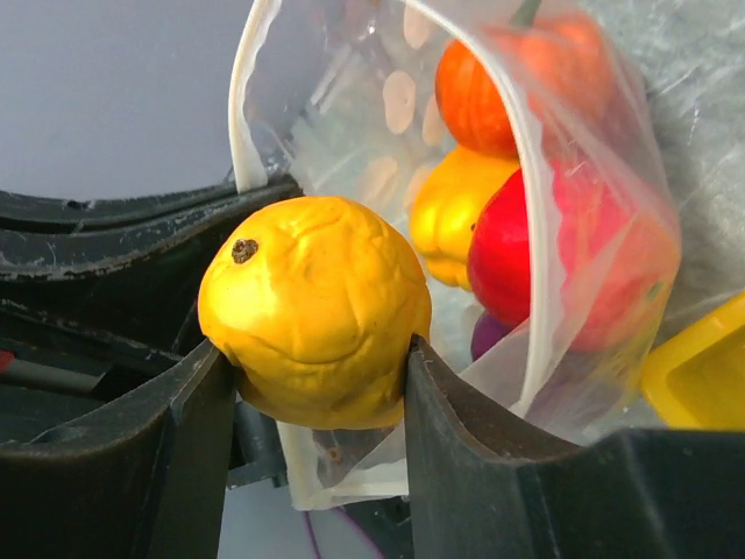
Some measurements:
**can u tell if the yellow tray at (709,369) is left or right of gripper
[A] left [B] right**
B

**can u tell if the bag at (360,84) is left or right of gripper
[A] left [B] right**
B

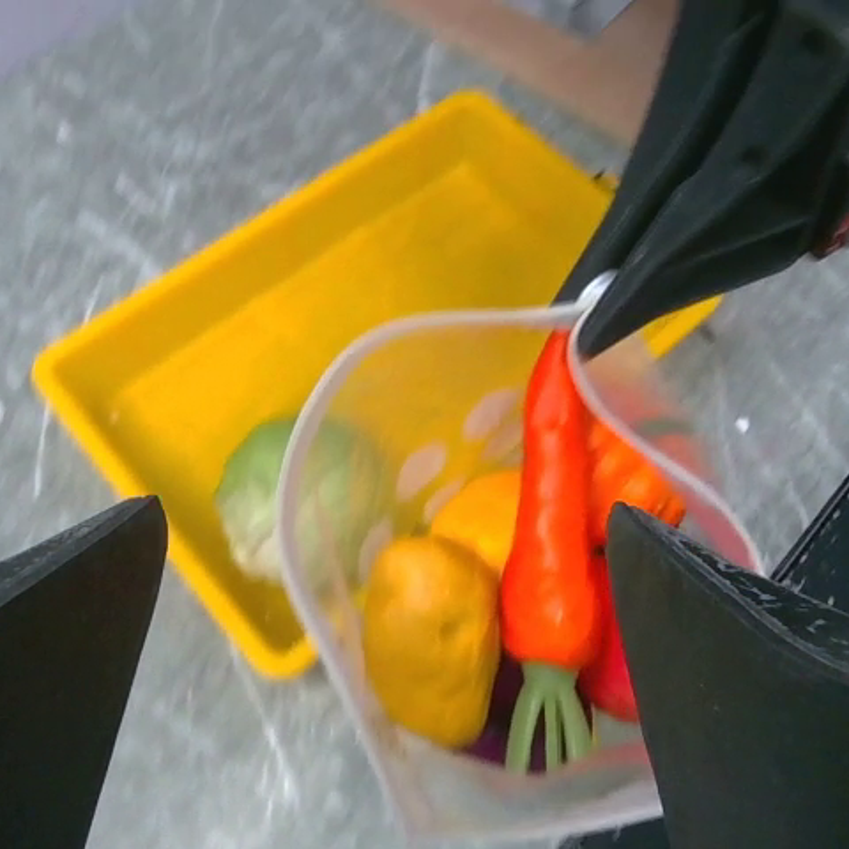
**can u tell if the food at (430,628) is left or right of gripper
[A] right [B] left**
A

